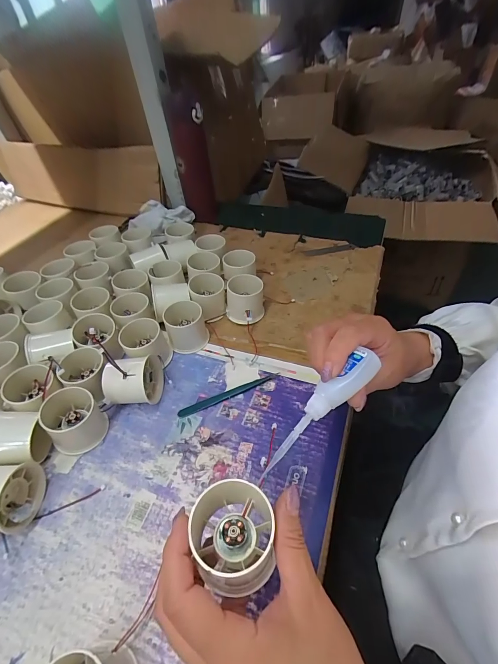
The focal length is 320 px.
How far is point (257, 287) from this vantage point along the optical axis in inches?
17.92

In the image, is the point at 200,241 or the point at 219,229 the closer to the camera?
the point at 200,241

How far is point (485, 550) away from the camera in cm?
19.0

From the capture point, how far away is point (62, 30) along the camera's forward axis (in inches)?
21.52

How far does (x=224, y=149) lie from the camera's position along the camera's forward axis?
37.85 inches

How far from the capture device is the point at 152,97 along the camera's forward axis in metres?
0.535

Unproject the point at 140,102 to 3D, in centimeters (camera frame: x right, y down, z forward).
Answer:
(-19.0, -40.1, 55.7)

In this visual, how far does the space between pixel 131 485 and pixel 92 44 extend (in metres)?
0.675

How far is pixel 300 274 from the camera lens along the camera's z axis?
0.534m

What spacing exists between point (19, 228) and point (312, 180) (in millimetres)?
956

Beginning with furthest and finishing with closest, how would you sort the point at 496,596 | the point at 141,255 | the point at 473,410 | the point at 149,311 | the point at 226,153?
the point at 226,153 > the point at 141,255 > the point at 149,311 > the point at 473,410 > the point at 496,596

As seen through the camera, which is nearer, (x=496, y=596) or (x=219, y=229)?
(x=496, y=596)

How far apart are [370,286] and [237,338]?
229mm

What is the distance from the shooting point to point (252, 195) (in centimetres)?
102.7

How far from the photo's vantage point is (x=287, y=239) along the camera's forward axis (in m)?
0.608

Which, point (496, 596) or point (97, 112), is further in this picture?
point (97, 112)

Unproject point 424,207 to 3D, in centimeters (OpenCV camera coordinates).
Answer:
(65.8, -46.5, 119.4)

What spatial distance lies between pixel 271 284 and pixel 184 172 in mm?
294

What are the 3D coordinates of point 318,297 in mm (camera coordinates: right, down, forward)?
(107, -53, 490)

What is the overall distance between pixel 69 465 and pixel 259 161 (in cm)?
108.7

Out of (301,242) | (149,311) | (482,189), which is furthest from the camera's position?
(482,189)

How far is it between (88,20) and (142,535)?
2.370 ft

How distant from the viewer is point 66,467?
0.334 meters
